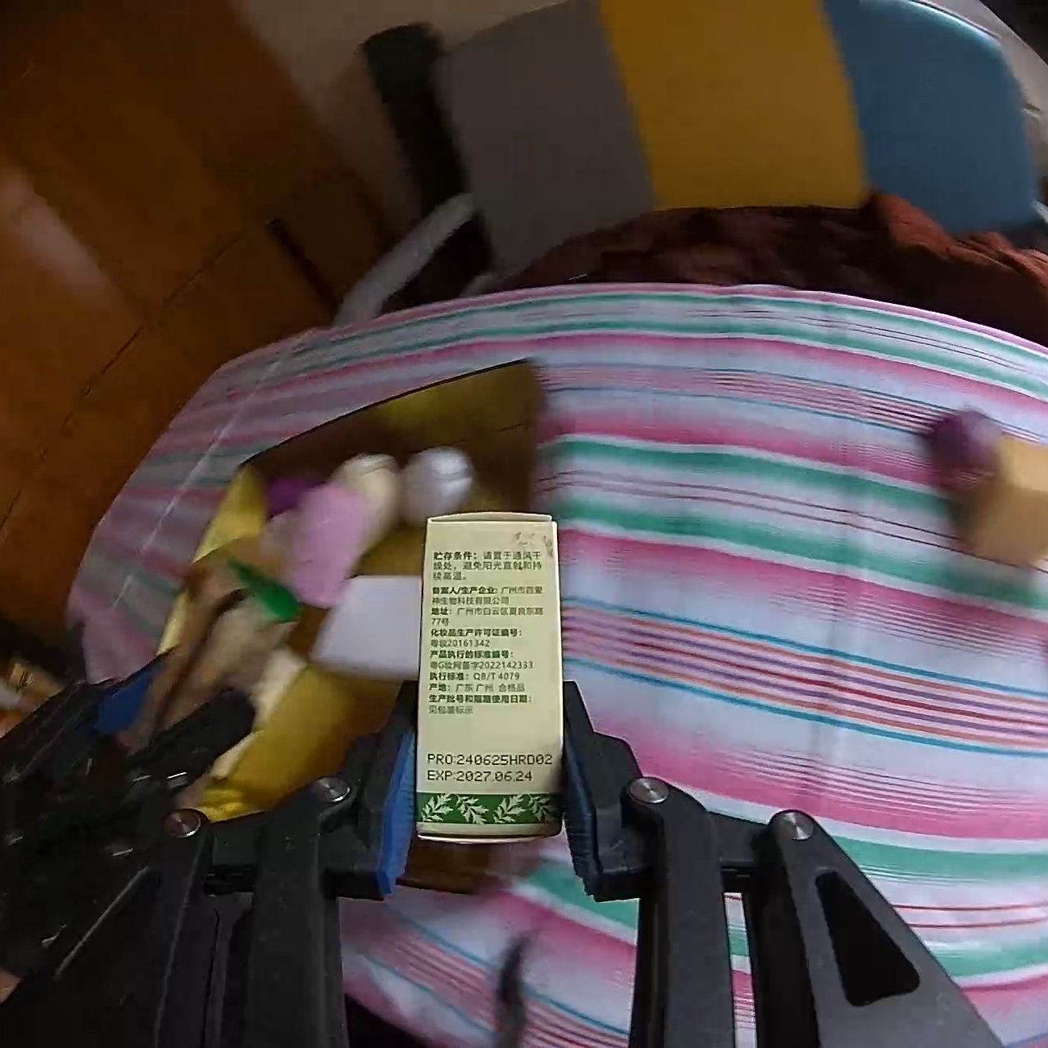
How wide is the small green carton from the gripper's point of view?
3.0 cm
